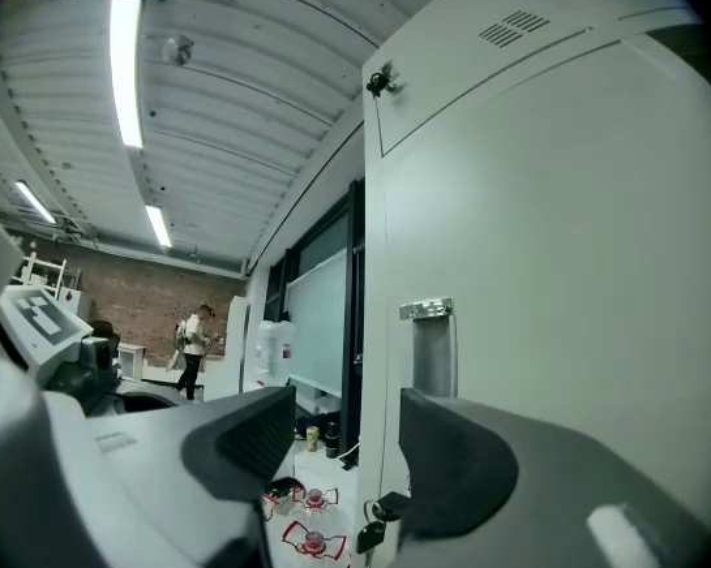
Could you estimate how far pixel (272,289) is from the camera? Tell me briefly.
Pixel (272,289) is at a depth of 3.45 m.
Can you see whether pixel (342,129) or pixel (466,203) is farther from the camera? Tell me briefly.
Seen from the camera, of pixel (342,129) and pixel (466,203) the further one is pixel (342,129).
What's the depth to pixel (209,153)? Tell me briefly.
From the viewpoint of this photo, pixel (209,153) is 1.48 m away.
How far is pixel (466,203) located from pixel (362,171)? Tell me briefly.
A string stretched from pixel (466,203) to pixel (362,171) would measure 1.76 m.
Please compute the straight-line distance between pixel (272,289) and pixel (304,265). Tell me briefly.
A string stretched from pixel (272,289) to pixel (304,265) would measure 1.22 m.
closest to cam between pixel (318,368) and pixel (304,265)? Tell me briefly.
Between pixel (318,368) and pixel (304,265), the one closer to the camera is pixel (318,368).
